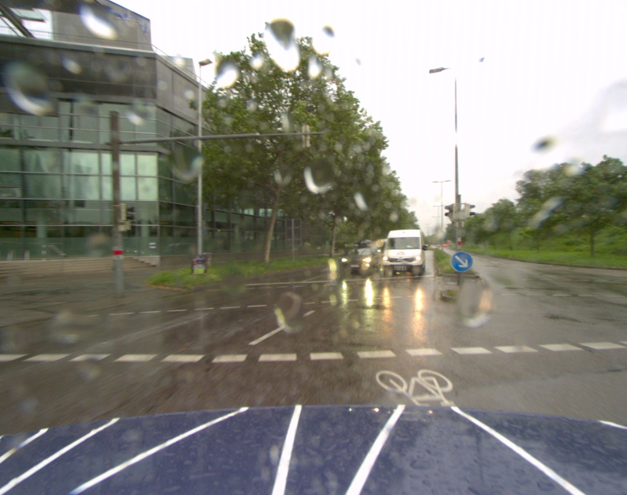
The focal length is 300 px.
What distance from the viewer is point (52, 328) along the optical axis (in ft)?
22.1

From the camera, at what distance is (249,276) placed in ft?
53.5

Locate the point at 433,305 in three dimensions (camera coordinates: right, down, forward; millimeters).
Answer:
(3313, 1636, 8676)

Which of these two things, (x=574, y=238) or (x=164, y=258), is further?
(x=574, y=238)

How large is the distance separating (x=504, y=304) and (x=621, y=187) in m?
24.7

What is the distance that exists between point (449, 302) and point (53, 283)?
1726 cm

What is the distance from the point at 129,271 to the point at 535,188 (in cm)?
6259

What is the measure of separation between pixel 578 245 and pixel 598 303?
35201 millimetres

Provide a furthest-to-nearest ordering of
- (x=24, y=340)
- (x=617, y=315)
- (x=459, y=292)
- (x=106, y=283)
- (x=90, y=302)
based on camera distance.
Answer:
(x=106, y=283), (x=459, y=292), (x=90, y=302), (x=617, y=315), (x=24, y=340)

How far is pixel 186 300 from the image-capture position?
40.1 feet

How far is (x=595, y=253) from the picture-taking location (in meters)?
27.6

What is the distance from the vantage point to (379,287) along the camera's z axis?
12.8 meters

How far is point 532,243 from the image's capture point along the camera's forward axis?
192 ft

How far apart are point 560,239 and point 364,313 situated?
5444cm

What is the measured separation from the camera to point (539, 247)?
41.6 meters

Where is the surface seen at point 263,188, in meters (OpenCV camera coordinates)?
(-4.02, -4.73, 24.26)

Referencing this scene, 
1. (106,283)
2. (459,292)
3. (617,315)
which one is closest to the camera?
(617,315)

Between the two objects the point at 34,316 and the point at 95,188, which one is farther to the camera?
the point at 95,188

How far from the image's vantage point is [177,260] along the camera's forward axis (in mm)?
25427

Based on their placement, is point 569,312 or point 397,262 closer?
point 569,312

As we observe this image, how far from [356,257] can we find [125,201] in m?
19.0

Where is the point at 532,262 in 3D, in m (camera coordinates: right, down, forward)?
(20.60, 1.40, 29.84)

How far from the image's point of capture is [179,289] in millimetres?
12136
